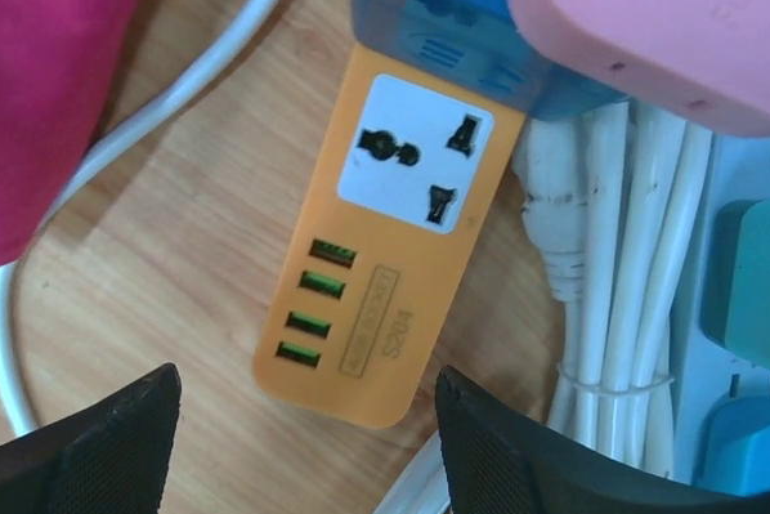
(1) If you removed whichever of the pink adapter or the orange power strip is further right in the image, which would remain? Return JSON.
Solution: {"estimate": "the orange power strip"}
(2) Would it be wrong to say the pink adapter is in the left half of the picture? Return JSON.
Solution: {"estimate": "yes"}
